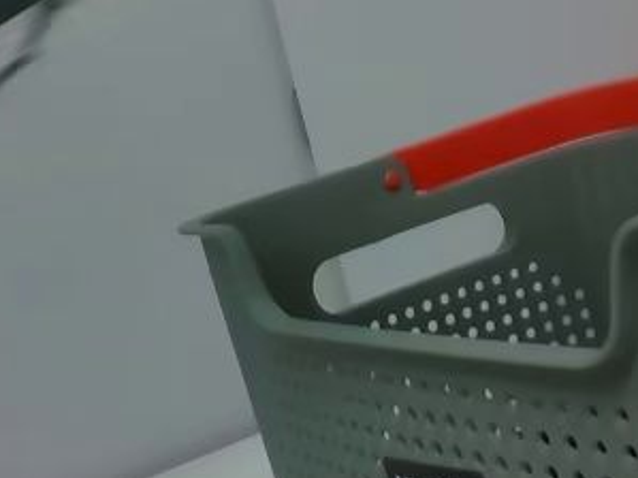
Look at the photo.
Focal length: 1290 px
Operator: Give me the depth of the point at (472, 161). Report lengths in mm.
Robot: 647 mm
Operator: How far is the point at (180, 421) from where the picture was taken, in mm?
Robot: 922 mm
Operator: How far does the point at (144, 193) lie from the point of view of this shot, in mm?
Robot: 911 mm
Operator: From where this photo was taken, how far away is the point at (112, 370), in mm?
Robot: 899 mm
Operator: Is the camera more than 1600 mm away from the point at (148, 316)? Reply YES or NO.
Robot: NO
